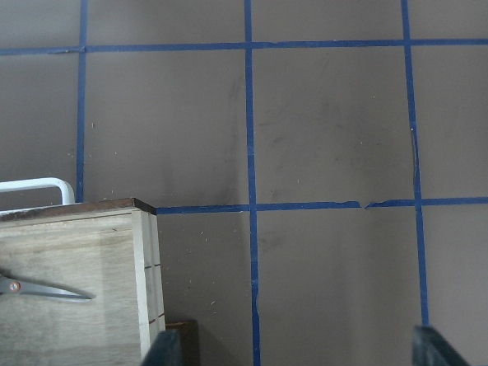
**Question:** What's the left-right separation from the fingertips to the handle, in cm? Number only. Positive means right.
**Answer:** -23.6

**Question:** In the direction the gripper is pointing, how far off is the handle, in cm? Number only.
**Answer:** 23.1

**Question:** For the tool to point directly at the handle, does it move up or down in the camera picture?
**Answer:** up

